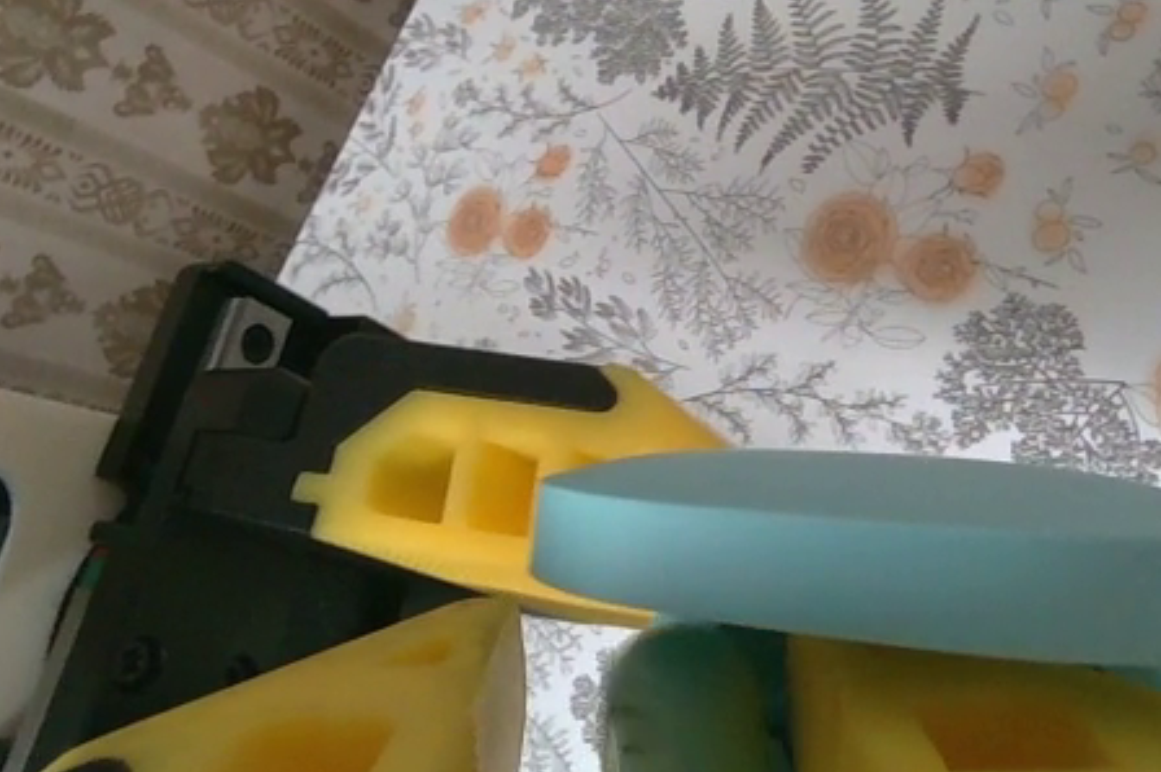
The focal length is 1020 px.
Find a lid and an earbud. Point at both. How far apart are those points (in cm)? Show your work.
Lid: pixel (897, 555), depth ≈ 6.5 cm
Earbud: pixel (703, 749), depth ≈ 8.8 cm
Difference across the image ≈ 2.6 cm
Depth difference = 8.8 − 6.5 = 2.3 cm
Straight-line distance = √(difference across the image² + depth difference²) = √(2.6² + 2.3²) = 3.5 cm
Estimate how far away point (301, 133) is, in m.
0.70
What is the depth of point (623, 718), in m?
0.09
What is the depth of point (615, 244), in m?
0.48
